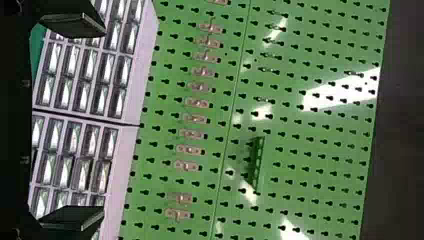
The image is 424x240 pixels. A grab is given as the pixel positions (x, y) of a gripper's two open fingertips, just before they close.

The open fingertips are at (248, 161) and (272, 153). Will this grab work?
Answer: Yes

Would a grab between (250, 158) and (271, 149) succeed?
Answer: Yes

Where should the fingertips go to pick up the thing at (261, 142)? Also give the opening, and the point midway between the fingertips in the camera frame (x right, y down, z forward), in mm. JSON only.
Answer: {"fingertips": [[248, 171], [270, 163]], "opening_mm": 74, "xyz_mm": [140, 138, 651]}

